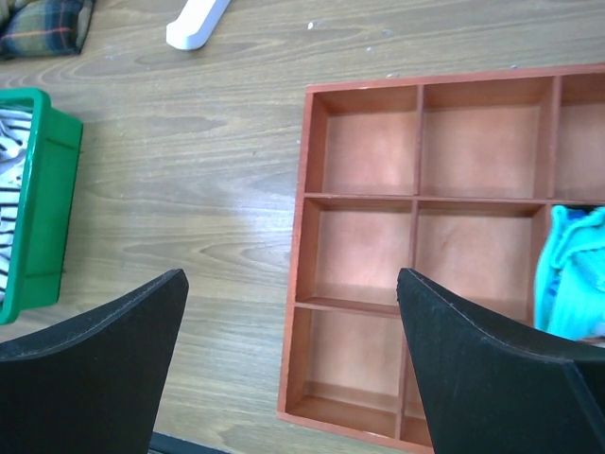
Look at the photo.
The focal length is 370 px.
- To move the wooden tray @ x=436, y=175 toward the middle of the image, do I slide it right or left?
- Left.
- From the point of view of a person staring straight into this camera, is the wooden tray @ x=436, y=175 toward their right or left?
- Left.
